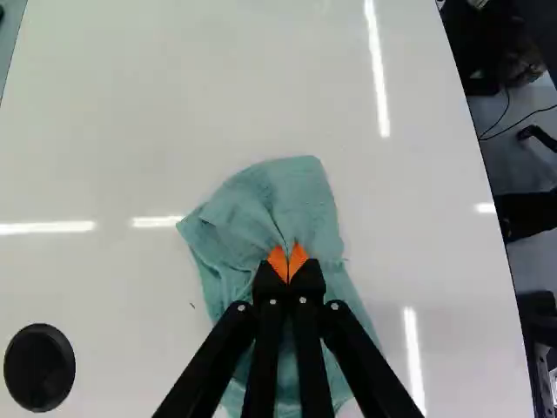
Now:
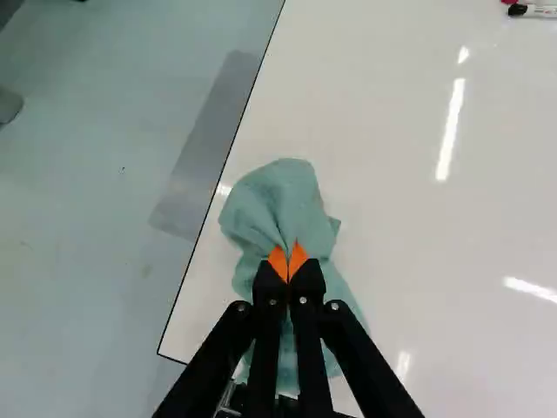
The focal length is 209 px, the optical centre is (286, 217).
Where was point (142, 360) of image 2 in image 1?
out of view
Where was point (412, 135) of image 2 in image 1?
[178, 178]
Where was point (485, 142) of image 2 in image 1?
[273, 152]
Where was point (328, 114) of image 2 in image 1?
[70, 188]
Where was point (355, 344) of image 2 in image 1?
on the gripper
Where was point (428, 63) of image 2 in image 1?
[184, 71]
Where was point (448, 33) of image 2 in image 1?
[206, 20]
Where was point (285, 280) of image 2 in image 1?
on the gripper
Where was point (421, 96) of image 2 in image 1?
[182, 119]
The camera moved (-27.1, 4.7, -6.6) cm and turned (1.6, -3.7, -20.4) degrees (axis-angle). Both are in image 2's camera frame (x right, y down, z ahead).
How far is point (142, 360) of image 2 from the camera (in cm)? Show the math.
Same point in image 1: out of view, so can't triangulate
Depth by eye ≈ 91.4 cm
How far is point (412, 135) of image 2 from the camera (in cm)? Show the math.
Same point in image 1: (178, 178)
Lens distortion: small
Corrected for the turn = (178, 178) rotated by (-1.6, 3.7, 20.4) degrees = (213, 153)
Disparity in x = 213 - 412 = -199 px
Pixels from centre = 213 - 286 = -73 px
Depth = (focal length · move right - pixels from centre · move ahead) / disparity = (209 · (-27.1) - (-73) · (-6.6)) / (-199) = (-5663.9 - 481.8) / (-199) = -6145.7 / (-199) = 30.9 cm
